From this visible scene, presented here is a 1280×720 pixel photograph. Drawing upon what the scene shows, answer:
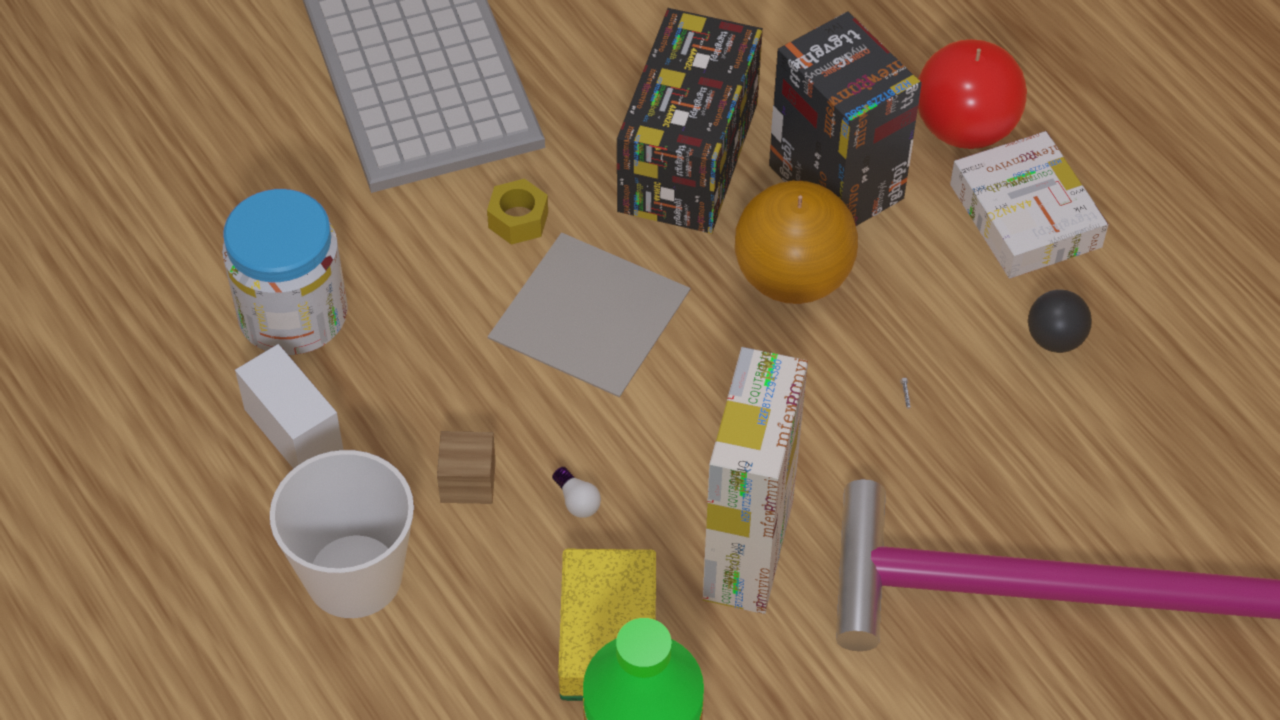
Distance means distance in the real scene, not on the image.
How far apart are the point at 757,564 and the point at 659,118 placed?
13.56 inches

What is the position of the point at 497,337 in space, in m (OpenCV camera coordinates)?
(-0.097, -0.015, 1.613)

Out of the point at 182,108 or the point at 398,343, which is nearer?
the point at 398,343

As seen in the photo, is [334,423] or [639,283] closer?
[334,423]

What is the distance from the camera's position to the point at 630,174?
1639 mm

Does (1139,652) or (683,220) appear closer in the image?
(1139,652)

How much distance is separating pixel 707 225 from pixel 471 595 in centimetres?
32.9

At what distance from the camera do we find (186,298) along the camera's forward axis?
163.4cm

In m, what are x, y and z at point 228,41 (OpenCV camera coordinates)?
(-0.307, -0.238, 1.771)

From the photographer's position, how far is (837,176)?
1618 millimetres

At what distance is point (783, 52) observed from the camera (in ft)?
5.244

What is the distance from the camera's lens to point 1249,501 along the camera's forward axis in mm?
1543

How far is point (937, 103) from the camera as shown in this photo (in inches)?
65.71

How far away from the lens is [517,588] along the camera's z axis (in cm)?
150.4

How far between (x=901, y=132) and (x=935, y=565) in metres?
0.312

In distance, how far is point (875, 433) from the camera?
157.2 cm

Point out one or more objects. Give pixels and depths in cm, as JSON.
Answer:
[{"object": "bulb", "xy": [577, 493], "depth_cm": 151.8}, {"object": "jar", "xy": [284, 271], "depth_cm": 153.0}]

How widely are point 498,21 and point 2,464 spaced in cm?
50.4
